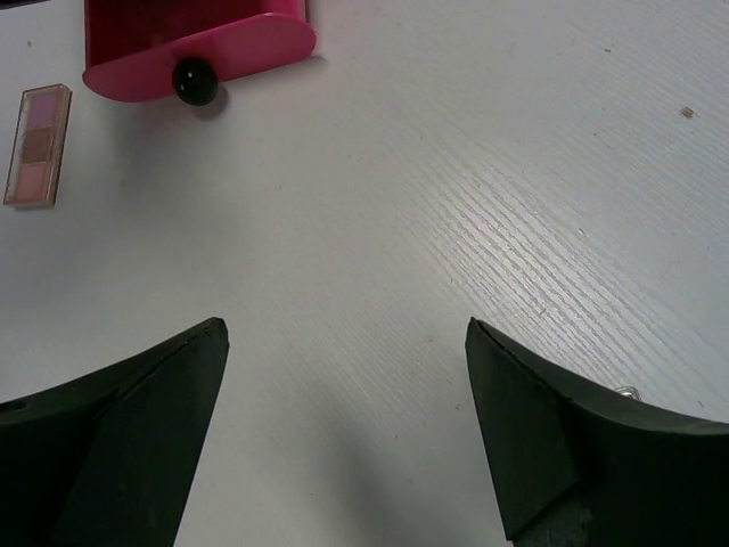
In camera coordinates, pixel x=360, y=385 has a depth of 10.3 in.
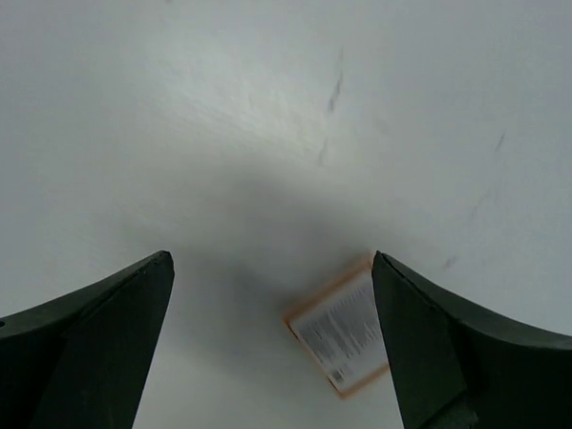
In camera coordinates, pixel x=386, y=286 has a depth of 5.1 in.
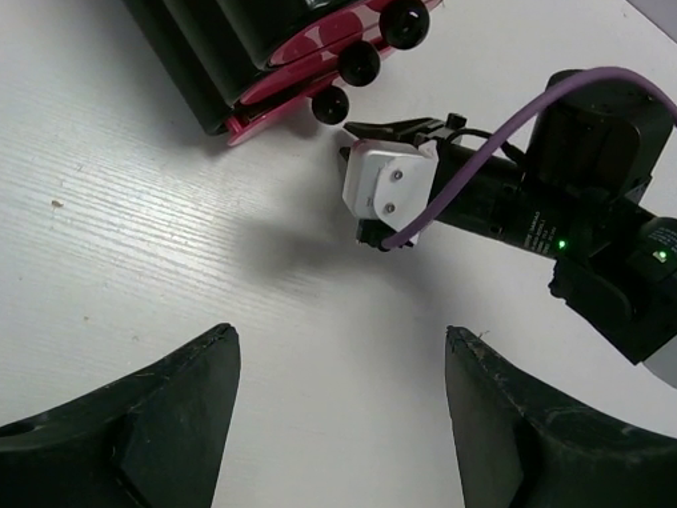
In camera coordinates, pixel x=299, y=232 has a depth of 17.2 in.
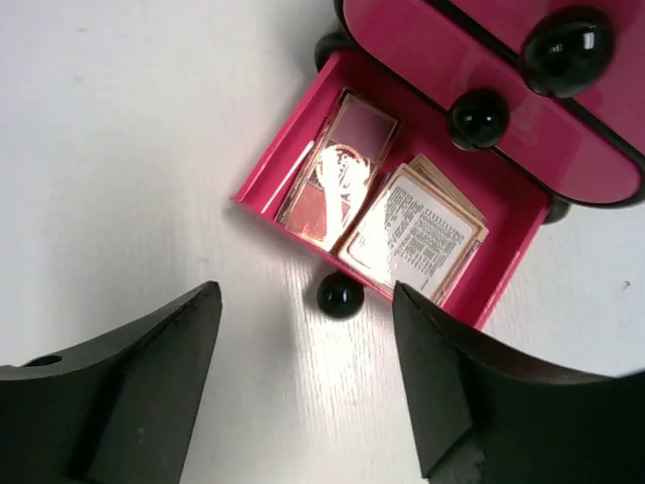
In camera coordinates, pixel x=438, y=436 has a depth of 3.6 in.
